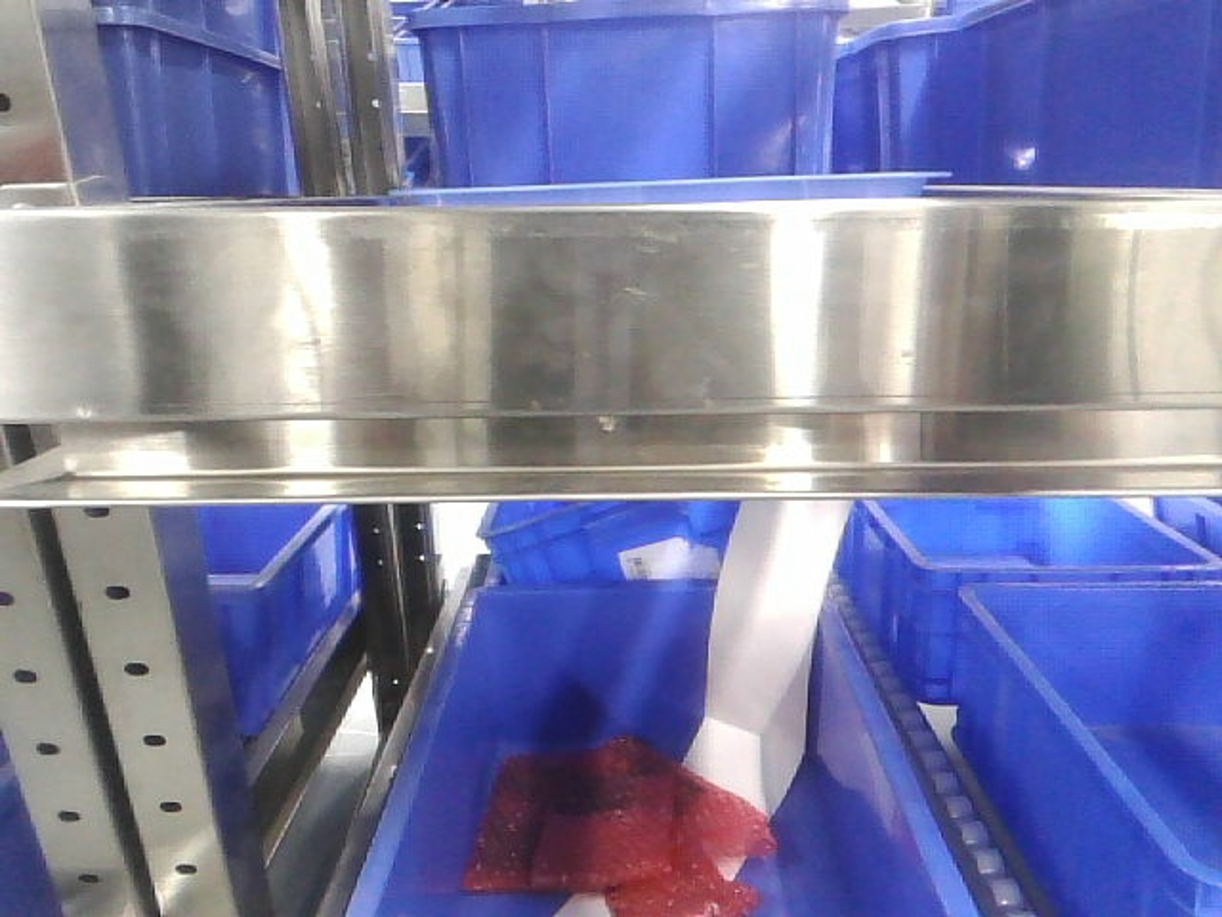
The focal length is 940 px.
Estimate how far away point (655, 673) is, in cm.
94.1
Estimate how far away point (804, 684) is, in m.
0.878
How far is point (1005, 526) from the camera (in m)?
1.388
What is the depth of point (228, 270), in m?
0.306
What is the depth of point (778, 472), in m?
0.350
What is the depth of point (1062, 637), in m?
0.945
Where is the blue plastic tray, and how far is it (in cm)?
(829, 182), 53.8 cm
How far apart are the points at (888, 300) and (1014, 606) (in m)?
0.736
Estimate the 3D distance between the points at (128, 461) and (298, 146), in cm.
82.6
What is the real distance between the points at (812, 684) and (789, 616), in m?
0.067
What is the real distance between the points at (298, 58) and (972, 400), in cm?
96.1
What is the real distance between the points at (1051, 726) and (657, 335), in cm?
61.7
